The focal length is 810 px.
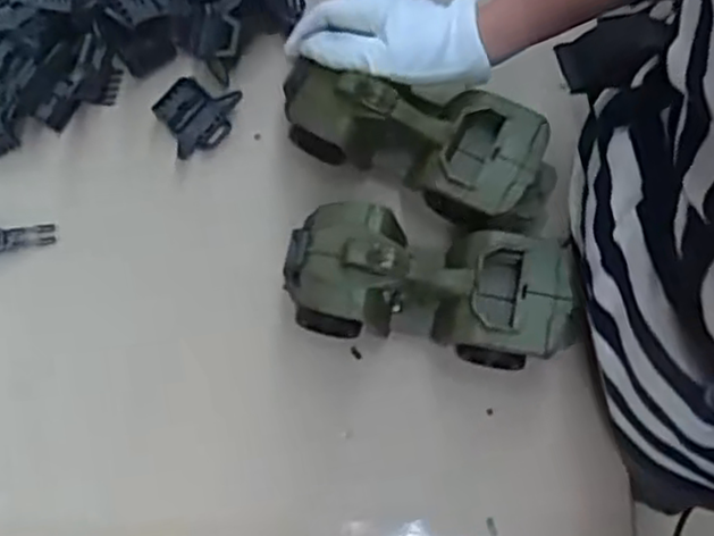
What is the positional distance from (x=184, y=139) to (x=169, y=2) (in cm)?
10.1

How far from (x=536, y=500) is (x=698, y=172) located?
27.1 cm

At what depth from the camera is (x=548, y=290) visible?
0.516 m

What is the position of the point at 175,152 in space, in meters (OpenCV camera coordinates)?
(-0.136, -0.086, 0.604)

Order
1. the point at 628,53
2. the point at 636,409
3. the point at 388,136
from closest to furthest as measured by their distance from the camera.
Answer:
the point at 628,53, the point at 636,409, the point at 388,136

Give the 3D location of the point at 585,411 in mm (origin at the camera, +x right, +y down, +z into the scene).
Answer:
(155, 98, 552)

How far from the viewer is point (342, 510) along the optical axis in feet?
1.782

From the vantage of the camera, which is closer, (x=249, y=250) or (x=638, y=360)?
(x=638, y=360)

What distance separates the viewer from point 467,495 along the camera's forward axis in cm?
54.4

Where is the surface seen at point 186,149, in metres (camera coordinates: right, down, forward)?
(-0.129, -0.090, 0.607)

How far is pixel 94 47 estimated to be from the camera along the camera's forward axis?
597 mm

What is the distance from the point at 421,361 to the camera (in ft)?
1.847

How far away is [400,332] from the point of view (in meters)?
0.556

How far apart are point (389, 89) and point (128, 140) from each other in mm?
211

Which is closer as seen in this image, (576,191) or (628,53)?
(628,53)

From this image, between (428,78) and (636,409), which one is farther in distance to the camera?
(428,78)

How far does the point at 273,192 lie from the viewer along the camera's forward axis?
0.601 metres

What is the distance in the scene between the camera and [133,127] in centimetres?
61.8

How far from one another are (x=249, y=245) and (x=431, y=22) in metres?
0.204

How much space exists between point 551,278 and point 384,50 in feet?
0.606

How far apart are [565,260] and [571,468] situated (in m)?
0.141

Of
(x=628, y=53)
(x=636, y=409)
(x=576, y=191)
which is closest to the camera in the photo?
(x=628, y=53)

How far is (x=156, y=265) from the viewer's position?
23.33 inches
